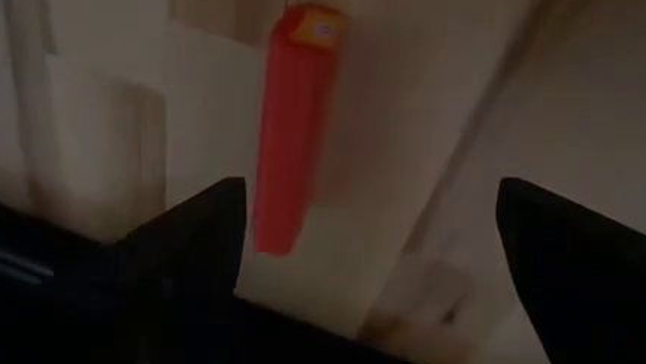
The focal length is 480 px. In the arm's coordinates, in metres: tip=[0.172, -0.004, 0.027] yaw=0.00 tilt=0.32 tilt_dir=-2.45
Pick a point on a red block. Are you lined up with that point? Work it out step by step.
Red block: at (294, 130)
Spot straight below the gripper: (397, 127)
Gap right in the picture ≈ -0.023 m
Gap up in the picture ≈ 0.009 m
Picture right, in the arm's axes = (cos(yaw), sin(yaw)) = (cos(0.00), sin(0.00)) = (1.000, 0.000)
Picture up, in the arm's axes = (-sin(yaw), cos(yaw)) = (0.000, 1.000)
Move = gap right × picture right + gap up × picture up = -0.023 × (1.000, 0.000) + 0.009 × (0.000, 1.000) = (-0.023, 0.009) m
Target = tip + move = (0.172, -0.004) + (-0.023, 0.009) = (0.149, 0.005) m
Distance to move = √((-0.023)² + 0.009²) = 0.025 m
Lined up (within 0.02 m)? 0.025 ≥ 0.02, so no
